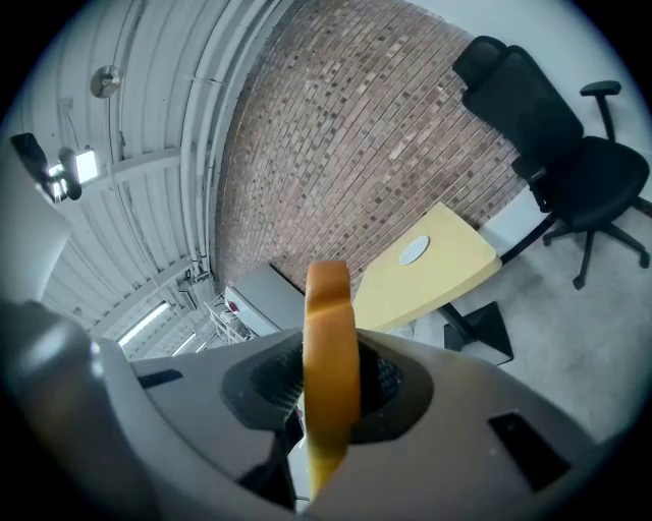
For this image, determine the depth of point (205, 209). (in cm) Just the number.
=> 175
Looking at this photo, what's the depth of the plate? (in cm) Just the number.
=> 59
